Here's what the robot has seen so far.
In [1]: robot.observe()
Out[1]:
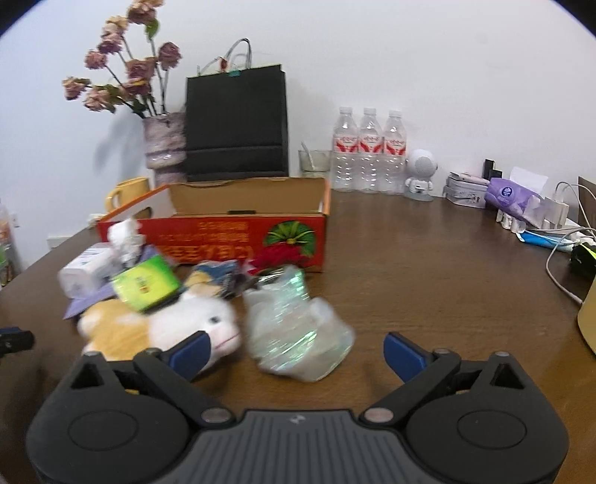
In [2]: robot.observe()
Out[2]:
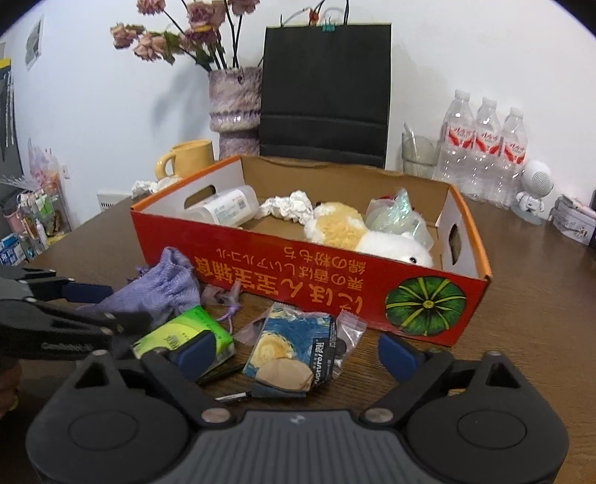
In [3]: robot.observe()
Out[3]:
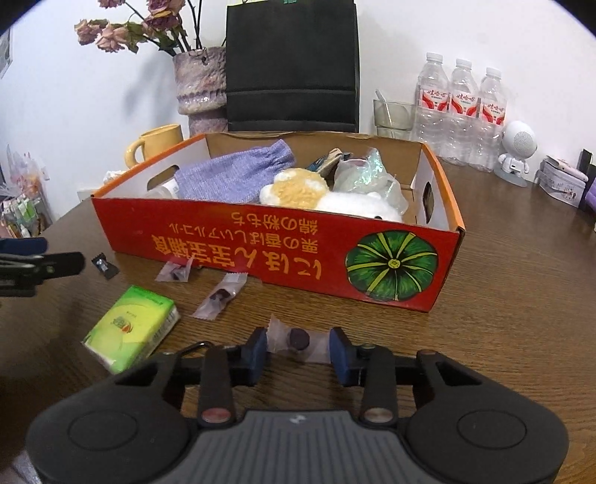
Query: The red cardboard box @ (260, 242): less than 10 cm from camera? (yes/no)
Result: no
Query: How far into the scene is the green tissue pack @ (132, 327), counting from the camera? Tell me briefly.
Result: Roughly 15.7 cm.
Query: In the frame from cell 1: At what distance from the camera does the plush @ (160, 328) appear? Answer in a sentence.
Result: It's 16.7 cm away.
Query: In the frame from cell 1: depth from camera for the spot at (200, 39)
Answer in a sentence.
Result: The depth is 55.8 cm.
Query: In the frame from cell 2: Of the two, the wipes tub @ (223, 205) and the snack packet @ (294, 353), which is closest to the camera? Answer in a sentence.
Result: The closer one is the snack packet.
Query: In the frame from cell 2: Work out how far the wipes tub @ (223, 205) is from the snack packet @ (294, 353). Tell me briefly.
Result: ~19.4 cm
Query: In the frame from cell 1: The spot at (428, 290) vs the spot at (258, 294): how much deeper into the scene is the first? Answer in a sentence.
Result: The gap is 10.2 cm.
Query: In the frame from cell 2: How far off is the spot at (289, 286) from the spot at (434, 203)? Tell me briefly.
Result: Straight line: 25.9 cm.
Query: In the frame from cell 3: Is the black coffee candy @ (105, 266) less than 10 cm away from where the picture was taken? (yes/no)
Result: no
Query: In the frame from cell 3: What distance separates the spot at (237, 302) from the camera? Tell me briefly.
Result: Around 20.3 cm.
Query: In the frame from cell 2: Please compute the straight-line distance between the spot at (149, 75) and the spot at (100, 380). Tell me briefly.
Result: Estimated: 97.1 cm.
